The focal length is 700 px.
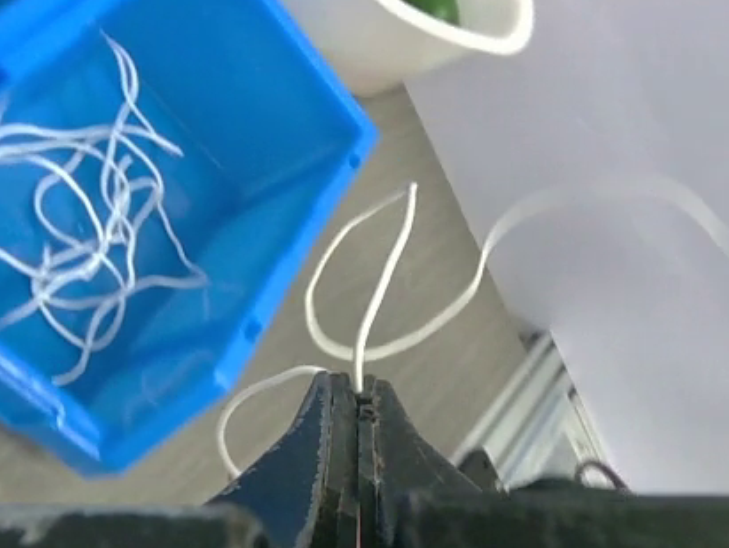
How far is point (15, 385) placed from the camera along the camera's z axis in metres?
0.283

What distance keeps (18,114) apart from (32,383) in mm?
158

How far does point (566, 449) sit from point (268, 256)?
49.2 centimetres

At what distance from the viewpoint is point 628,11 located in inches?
23.86

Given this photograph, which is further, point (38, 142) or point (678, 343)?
point (678, 343)

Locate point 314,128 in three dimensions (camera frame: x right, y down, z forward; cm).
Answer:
(-3.0, -8.7, 42.4)

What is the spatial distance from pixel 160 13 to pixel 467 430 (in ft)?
1.327

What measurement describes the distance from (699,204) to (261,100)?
1.390 feet

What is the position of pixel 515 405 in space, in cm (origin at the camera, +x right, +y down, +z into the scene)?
(14.7, 12.8, 67.4)

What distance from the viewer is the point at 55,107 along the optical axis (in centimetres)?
38.7

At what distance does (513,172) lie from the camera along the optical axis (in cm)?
71.2

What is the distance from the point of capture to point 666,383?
2.348ft

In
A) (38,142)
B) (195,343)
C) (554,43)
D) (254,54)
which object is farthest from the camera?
(554,43)

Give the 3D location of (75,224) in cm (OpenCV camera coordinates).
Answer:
(-15.5, -2.6, 37.5)

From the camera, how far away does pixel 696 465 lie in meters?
0.733

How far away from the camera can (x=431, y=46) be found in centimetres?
48.4

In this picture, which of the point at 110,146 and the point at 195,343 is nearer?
the point at 195,343

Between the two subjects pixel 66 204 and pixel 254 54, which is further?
pixel 254 54

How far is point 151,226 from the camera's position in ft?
1.351

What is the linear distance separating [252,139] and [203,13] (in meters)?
0.081

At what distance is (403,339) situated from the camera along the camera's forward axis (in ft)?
1.862

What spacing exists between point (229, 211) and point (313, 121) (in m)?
0.088

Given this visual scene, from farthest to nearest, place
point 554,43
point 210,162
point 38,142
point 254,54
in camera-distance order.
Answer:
point 554,43, point 210,162, point 254,54, point 38,142
